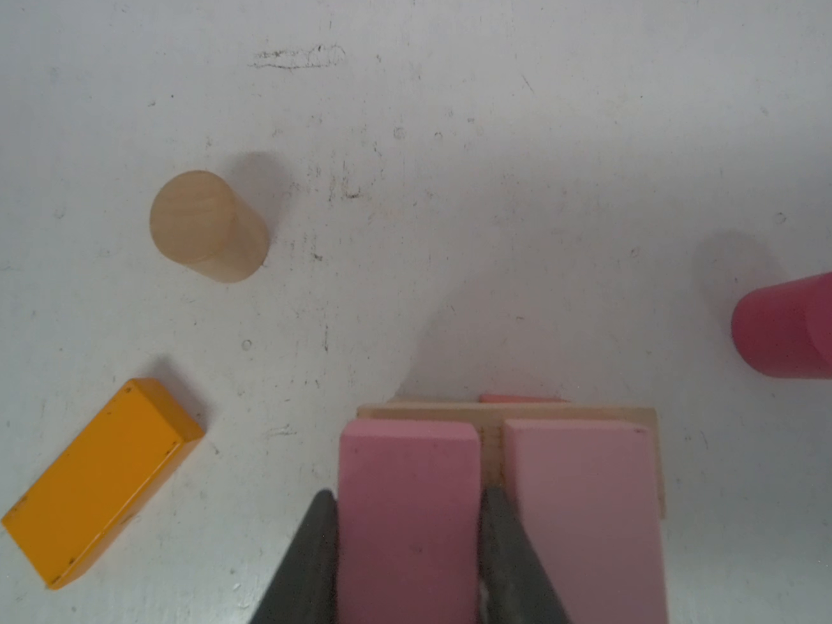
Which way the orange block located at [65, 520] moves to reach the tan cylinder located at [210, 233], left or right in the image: right.
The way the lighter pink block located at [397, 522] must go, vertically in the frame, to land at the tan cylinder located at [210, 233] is up.
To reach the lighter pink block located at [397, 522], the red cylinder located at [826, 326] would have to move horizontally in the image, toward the left.
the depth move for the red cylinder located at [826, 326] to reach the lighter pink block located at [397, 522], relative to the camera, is closer
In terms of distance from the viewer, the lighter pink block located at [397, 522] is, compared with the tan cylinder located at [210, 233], closer.
